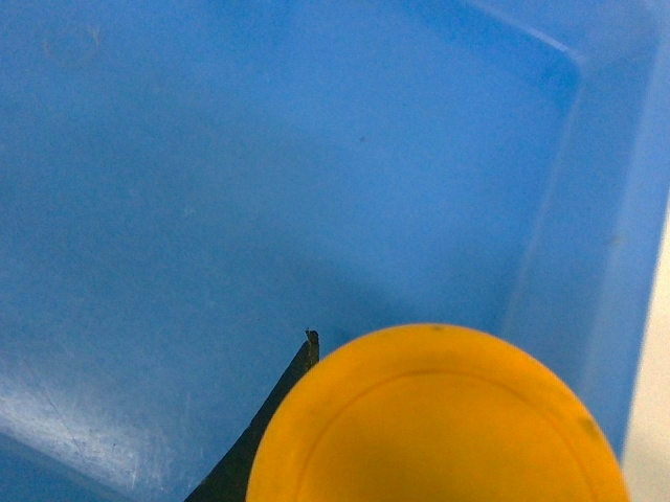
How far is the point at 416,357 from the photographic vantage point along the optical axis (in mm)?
66

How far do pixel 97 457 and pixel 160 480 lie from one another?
0.016 metres

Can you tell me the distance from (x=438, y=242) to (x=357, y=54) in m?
0.081

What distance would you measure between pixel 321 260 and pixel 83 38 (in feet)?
0.371

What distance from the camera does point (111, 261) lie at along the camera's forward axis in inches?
4.73

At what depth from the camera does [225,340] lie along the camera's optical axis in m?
0.118

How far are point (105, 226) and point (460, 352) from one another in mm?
108

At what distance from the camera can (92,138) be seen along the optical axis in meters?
0.132

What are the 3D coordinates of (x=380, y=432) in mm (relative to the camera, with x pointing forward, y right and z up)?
(63, 6, -25)

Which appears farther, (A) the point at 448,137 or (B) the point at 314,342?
(A) the point at 448,137

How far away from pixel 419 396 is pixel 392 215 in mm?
87

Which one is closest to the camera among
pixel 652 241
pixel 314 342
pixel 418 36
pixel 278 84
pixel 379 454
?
pixel 379 454

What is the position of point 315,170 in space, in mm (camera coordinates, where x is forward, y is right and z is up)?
(143, -9, 31)

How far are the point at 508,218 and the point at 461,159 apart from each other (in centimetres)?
2.8

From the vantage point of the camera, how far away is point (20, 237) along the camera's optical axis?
0.118 metres

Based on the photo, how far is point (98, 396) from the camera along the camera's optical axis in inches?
4.24

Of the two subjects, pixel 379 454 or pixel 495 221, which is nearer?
pixel 379 454

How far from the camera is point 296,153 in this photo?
0.143 meters

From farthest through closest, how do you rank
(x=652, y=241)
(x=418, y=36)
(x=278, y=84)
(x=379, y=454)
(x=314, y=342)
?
(x=418, y=36), (x=278, y=84), (x=652, y=241), (x=314, y=342), (x=379, y=454)

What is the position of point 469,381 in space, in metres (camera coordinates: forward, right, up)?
(0.065, 0.020, -0.018)

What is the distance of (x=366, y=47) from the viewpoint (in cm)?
16.5

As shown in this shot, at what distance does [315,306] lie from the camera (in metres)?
0.127

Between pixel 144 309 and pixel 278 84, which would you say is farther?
pixel 278 84
